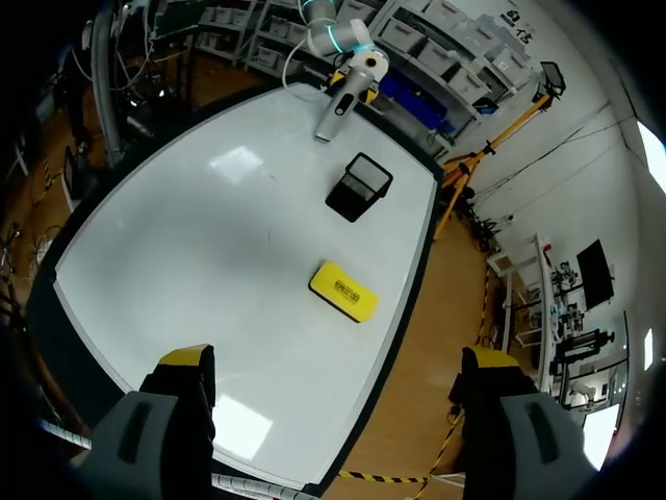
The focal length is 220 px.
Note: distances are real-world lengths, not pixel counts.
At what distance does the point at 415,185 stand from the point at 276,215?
415mm

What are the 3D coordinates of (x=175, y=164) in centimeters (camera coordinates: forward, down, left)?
(30.5, -17.2, 30.9)

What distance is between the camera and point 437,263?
1.672 m

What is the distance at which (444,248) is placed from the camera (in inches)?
70.49

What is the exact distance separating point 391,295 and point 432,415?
4.699 ft

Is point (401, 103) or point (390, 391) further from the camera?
point (401, 103)

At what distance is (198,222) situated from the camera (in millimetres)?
296

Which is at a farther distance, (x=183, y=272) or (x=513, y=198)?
(x=513, y=198)

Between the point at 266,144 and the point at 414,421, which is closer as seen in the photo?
the point at 266,144

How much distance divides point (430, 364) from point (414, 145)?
1.359 meters

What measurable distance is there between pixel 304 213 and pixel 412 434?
1.550 m

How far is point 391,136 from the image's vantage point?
649 millimetres

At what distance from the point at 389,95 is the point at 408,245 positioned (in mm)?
1607

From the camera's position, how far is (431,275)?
5.209 feet

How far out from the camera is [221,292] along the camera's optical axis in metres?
0.278

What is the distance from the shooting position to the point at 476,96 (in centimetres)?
103.5

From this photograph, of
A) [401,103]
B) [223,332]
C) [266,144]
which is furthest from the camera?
[401,103]

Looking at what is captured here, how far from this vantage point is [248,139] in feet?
1.301

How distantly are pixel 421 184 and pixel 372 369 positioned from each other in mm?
520

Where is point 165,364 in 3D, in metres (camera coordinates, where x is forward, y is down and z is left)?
(0.061, 0.045, 0.071)

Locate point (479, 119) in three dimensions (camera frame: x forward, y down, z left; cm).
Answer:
(122.2, -107.1, -111.5)

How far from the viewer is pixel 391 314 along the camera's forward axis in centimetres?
38.5

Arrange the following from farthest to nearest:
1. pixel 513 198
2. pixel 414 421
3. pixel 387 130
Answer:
pixel 513 198 → pixel 414 421 → pixel 387 130
